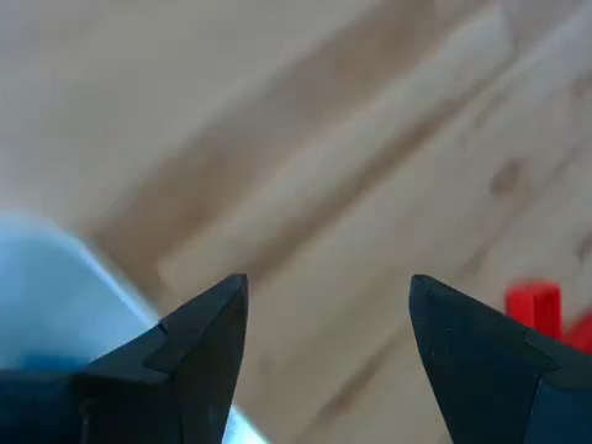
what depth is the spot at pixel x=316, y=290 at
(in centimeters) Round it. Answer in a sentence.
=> Seen from the camera, the spot at pixel x=316, y=290 lies at a depth of 23 centimeters.
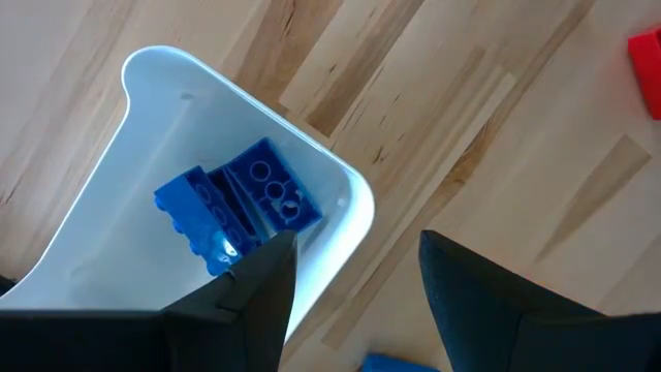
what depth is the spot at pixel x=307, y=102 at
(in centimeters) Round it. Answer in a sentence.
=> Seen from the camera, the spot at pixel x=307, y=102 lies at a depth of 23 centimeters.
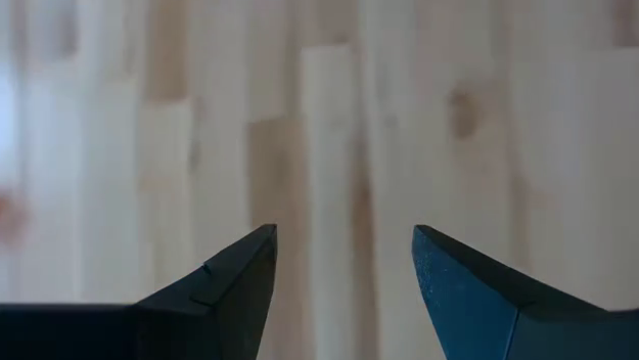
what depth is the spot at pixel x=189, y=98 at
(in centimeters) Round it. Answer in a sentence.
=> Seen from the camera, the spot at pixel x=189, y=98 lies at a depth of 24 centimeters.
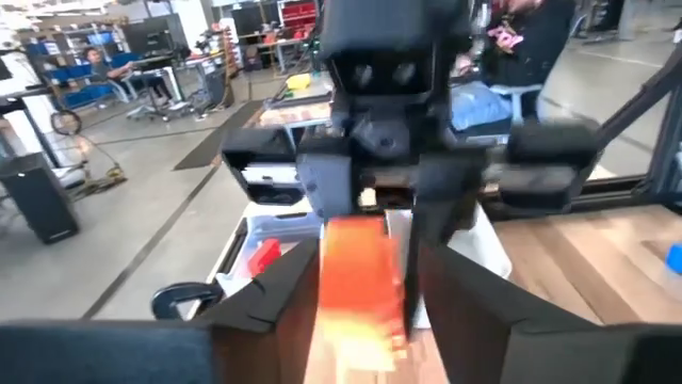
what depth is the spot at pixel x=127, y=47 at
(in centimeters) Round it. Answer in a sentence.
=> Seen from the camera, the spot at pixel x=127, y=47 lies at a depth of 497 centimeters.
